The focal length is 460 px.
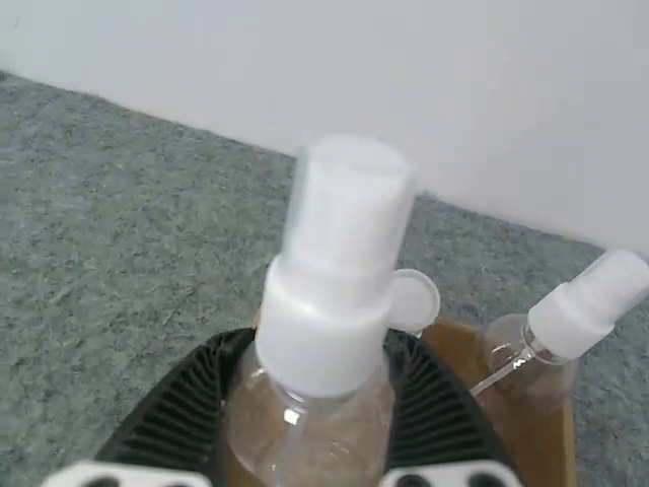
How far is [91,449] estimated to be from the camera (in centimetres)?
23.2

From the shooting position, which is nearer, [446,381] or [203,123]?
[446,381]

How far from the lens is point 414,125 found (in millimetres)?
336

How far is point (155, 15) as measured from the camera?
337mm

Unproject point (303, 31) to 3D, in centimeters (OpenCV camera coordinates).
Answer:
(-2.1, -14.4, 31.2)

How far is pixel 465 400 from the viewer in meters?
0.098

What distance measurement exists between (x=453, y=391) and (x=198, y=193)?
291 mm

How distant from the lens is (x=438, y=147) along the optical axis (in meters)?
0.343

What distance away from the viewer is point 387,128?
345 mm

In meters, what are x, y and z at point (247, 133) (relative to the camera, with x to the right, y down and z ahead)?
(-0.073, -0.094, 0.388)

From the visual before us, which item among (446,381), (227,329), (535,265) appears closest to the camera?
(446,381)

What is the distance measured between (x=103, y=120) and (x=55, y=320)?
193 millimetres

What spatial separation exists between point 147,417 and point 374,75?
279mm

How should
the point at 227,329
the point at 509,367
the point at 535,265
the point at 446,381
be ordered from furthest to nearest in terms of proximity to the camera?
the point at 535,265 > the point at 227,329 > the point at 509,367 > the point at 446,381

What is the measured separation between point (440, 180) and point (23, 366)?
304mm

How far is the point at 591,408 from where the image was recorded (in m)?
0.271

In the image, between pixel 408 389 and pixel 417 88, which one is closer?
pixel 408 389

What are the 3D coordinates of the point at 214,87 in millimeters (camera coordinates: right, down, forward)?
(-95, -124, 365)

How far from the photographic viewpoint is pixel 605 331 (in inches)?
6.21

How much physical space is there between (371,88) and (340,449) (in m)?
0.269

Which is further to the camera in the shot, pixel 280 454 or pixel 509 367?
pixel 509 367

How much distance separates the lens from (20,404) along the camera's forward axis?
242 millimetres

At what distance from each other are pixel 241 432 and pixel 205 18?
0.309 metres
